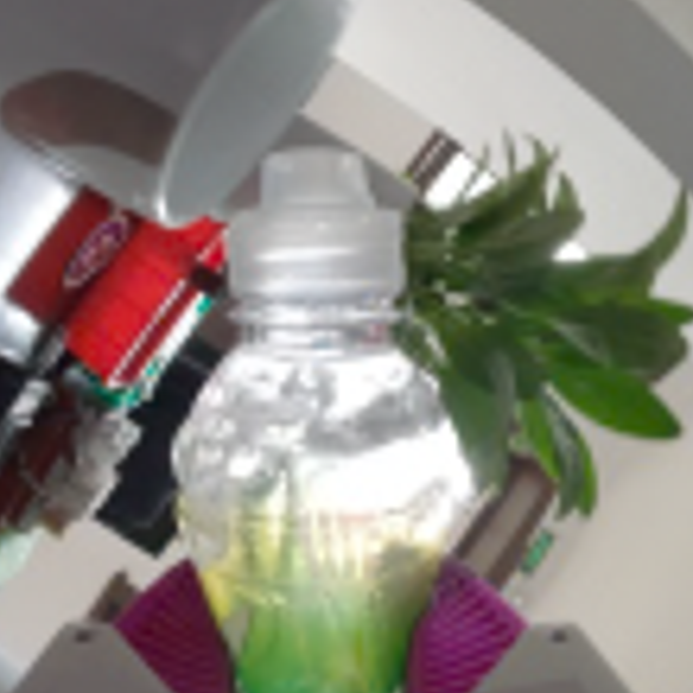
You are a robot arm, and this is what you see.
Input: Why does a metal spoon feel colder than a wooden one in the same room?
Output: Metal conducts heat away from your hand faster.
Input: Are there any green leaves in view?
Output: Yes, on the right.
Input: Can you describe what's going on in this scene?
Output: A clear bottle with a whitish cap stands upright between two purple ridged gripper fingers, with green and yellow coloring on its lower part. Behind it are a leafy plant, a red package with an oval logo, and a shiny rounded surface. The background looks tilted and a bit blurry, with pale walls.
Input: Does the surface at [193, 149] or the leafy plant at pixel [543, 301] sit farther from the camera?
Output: the leafy plant at pixel [543, 301]
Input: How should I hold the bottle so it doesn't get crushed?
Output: Grip its sides gently and keep it upright.
